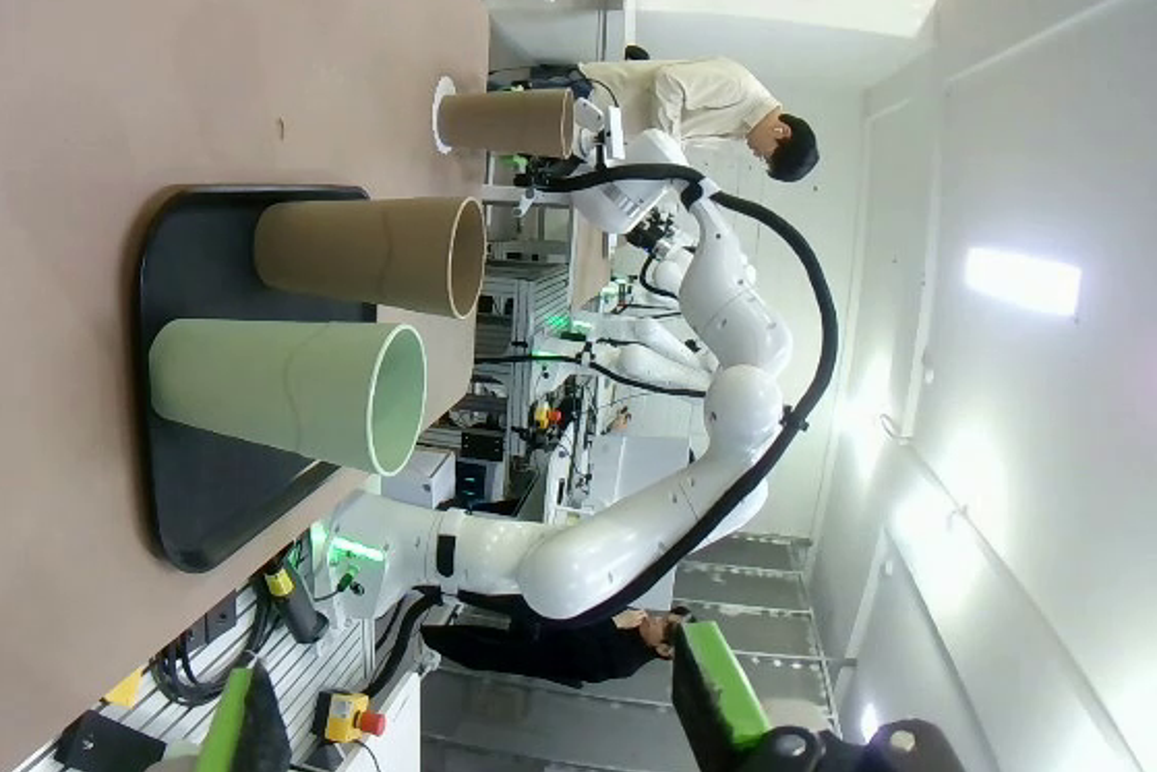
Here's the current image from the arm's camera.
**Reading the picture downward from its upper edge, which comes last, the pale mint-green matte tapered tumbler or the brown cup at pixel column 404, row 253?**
The pale mint-green matte tapered tumbler

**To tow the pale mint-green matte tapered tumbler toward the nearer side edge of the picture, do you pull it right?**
No

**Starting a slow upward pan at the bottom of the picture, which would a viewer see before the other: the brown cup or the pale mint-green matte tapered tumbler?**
The pale mint-green matte tapered tumbler

